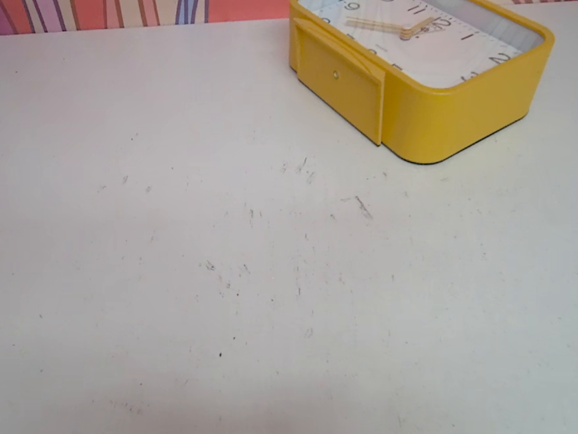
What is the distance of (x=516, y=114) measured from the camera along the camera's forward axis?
10.82 inches

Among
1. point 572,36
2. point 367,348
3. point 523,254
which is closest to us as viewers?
point 367,348

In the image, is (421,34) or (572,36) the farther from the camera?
(572,36)

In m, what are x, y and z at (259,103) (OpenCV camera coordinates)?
(-0.021, -0.070, 0.305)

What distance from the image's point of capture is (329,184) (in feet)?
0.824

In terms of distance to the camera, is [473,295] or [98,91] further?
[98,91]

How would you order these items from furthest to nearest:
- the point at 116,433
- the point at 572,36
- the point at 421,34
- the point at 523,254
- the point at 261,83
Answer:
the point at 572,36 → the point at 261,83 → the point at 421,34 → the point at 523,254 → the point at 116,433

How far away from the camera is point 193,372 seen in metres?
0.178

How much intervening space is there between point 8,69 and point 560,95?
15.70 inches

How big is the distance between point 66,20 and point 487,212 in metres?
0.398

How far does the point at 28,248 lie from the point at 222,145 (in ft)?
0.404

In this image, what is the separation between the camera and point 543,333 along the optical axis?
0.620ft

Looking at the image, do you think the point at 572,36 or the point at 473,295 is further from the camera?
the point at 572,36

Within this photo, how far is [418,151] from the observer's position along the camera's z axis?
0.255 metres

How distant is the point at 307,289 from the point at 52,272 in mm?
128

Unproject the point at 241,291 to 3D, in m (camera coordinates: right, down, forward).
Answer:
(-0.023, 0.033, 0.204)

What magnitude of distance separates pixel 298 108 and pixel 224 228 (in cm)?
10.6

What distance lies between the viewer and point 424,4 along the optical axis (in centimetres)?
31.4

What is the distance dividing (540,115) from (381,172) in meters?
0.108

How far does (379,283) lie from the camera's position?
20.7cm

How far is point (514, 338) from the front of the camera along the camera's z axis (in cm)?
18.8

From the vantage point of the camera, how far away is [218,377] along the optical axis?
176 mm

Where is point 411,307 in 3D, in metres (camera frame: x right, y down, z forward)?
(0.053, 0.038, 0.198)
